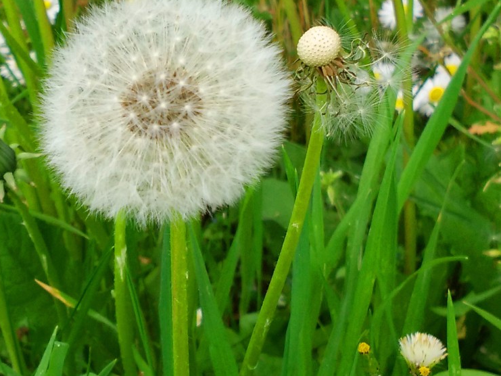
Depth estimate for the dandelion seed at (165,104), please. Measure in inches.
around 12.7 in
